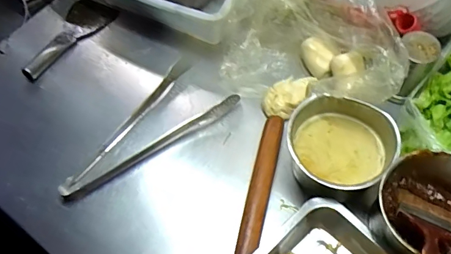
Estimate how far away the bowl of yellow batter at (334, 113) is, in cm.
60.9
